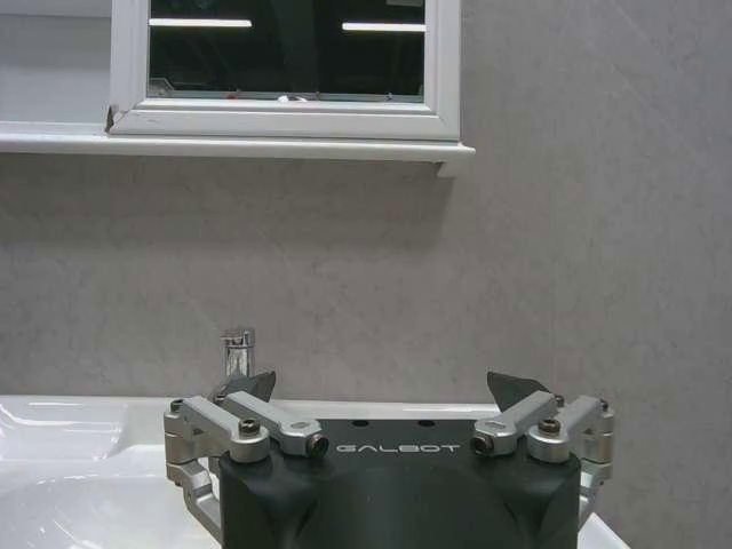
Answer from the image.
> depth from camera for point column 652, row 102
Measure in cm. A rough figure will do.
Close to 71 cm.
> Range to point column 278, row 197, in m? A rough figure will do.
Roughly 0.70 m.
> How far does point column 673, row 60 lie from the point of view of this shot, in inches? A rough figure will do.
About 28 in.
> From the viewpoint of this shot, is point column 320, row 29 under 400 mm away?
No
